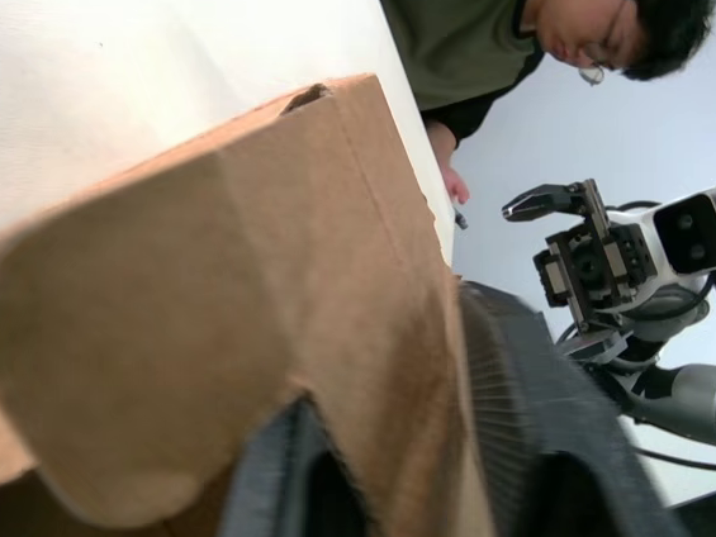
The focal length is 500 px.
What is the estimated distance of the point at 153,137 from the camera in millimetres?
163

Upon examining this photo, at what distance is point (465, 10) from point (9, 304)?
0.972 metres

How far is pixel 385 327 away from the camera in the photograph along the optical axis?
7.6 centimetres

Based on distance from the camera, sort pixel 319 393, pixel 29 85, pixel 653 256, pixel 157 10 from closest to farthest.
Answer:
pixel 319 393 → pixel 29 85 → pixel 157 10 → pixel 653 256

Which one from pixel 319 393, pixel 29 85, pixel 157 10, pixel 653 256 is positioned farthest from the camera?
pixel 653 256

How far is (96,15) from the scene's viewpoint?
0.153 metres

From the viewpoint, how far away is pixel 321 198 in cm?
7.0

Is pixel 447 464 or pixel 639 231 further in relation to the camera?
pixel 639 231

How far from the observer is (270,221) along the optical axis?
2.40 inches

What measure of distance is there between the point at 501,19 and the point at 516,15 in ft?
0.090

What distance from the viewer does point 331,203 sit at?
7.2cm

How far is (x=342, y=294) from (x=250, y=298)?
0.049 ft

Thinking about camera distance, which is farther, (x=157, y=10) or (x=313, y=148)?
(x=157, y=10)

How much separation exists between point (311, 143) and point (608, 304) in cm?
25.9

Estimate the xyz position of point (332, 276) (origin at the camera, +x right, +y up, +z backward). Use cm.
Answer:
(-0.3, -0.1, -6.8)

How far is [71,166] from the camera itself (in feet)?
0.425

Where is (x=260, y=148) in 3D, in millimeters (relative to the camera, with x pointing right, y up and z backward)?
(-12, 15, -63)

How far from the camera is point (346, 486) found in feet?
0.205

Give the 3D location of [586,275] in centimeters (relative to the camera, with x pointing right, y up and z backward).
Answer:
(13.1, -0.4, -28.3)

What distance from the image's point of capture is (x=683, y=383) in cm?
39.8

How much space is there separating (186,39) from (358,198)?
158 millimetres

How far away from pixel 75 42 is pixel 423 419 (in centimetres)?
14.2
